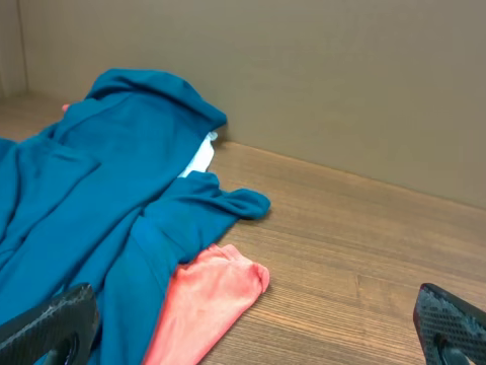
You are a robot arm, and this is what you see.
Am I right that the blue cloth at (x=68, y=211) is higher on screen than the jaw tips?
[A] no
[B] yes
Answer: B
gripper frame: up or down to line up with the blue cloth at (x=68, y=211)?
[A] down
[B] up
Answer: A
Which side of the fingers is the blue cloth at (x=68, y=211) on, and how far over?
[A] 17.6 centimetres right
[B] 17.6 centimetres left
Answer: B
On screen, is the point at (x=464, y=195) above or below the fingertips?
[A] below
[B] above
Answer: B
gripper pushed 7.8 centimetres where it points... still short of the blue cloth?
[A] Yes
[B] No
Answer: A
